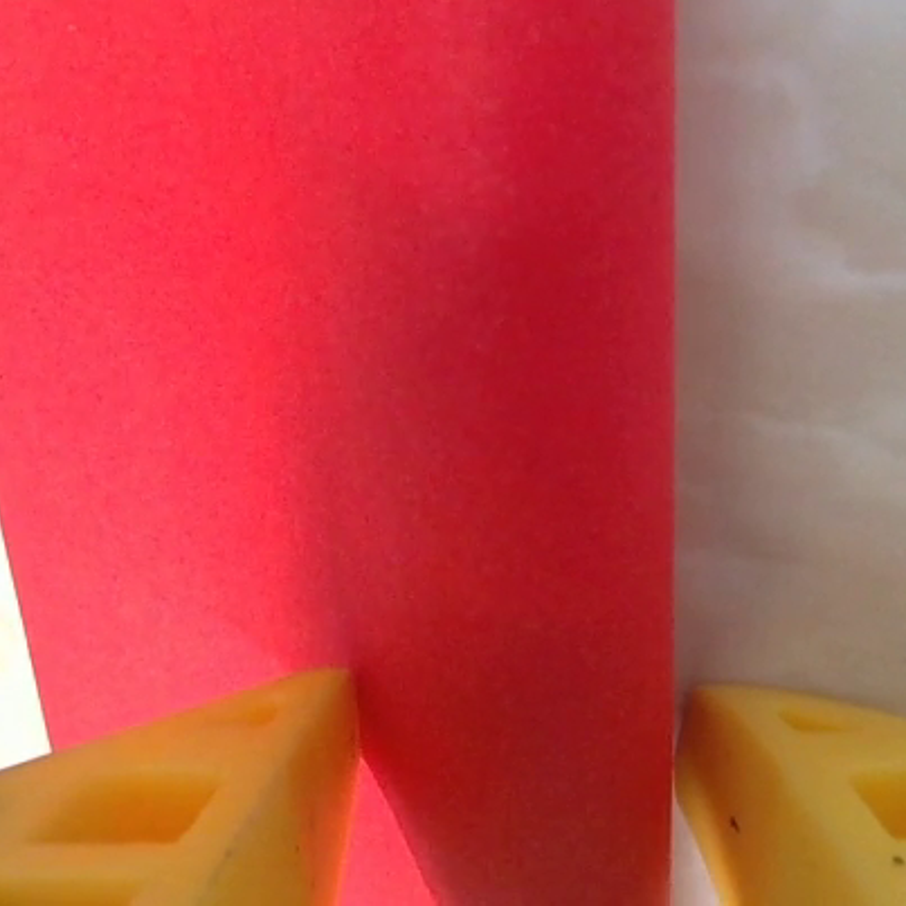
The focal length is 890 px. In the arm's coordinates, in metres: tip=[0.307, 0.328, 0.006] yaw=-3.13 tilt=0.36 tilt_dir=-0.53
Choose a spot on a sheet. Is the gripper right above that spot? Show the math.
Sheet: at (309, 277)
Spot straight below the gripper: (537, 709)
Gap right in the image ~ -0.020 m
Gap up in the image ~ 0.046 m
Image right, in the arm's axes = (cos(yaw), sin(yaw)) = (cos(-3.13), sin(-3.13)) = (-1.000, -0.012)
Image up, in the arm's axes = (-sin(yaw), cos(yaw)) = (0.012, -1.000)
Move = gap right * image right + gap up * image up = -0.020 * (-1.000, -0.012) + 0.046 * (0.012, -1.000) = (0.021, -0.046) m
Goal = tip + move = (0.307, 0.328) + (0.021, -0.046) = (0.328, 0.282) m
Length of the move = sqrt(0.021**2 + (-0.046)**2) = 0.051 m
Lined up (within 0.02 m)? 0.051 >= 0.02, so no
